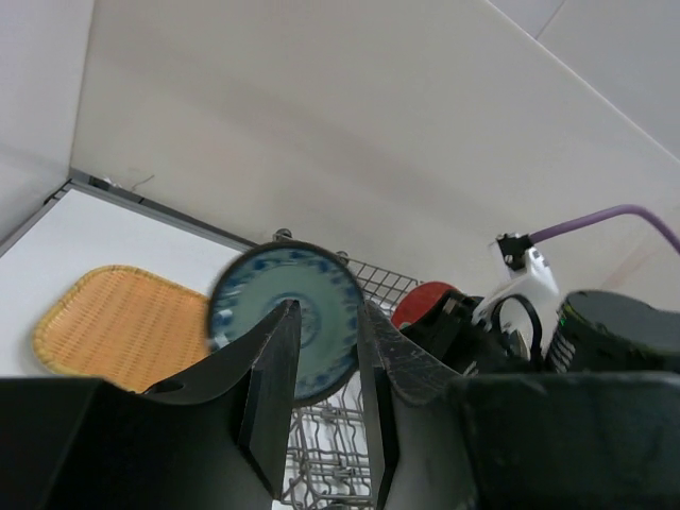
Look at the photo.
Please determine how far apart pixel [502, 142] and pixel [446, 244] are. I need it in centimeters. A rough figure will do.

About 23 cm.

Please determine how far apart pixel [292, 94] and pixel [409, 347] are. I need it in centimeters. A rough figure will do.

About 66 cm.

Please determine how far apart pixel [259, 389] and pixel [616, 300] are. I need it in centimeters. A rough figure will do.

About 21 cm.

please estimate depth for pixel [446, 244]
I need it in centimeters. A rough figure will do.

About 88 cm.

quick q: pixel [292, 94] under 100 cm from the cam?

Yes.

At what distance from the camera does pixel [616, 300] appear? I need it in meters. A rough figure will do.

About 0.22 m.

